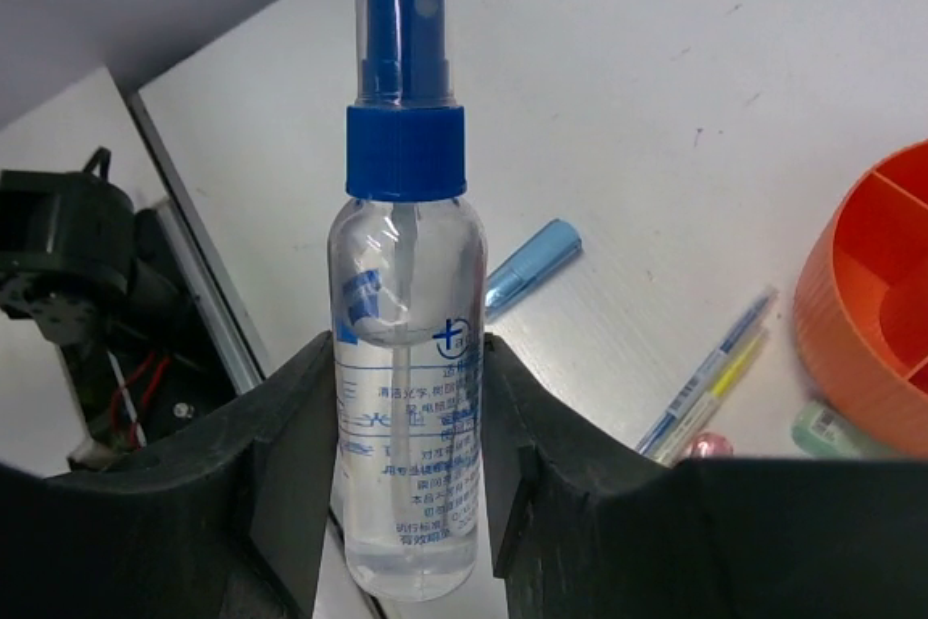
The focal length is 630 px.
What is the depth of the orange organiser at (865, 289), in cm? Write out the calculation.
Actual size ≈ 12.4 cm
Opposite edges: (865, 174), (865, 429)
Size in the image = 429 - 174 = 255 px
Depth = focal length * actual size / size in the image = 630 * 12.4 / 255 = 30.6 cm
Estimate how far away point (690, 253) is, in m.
0.400
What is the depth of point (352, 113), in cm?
11.5
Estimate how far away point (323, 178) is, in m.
0.495
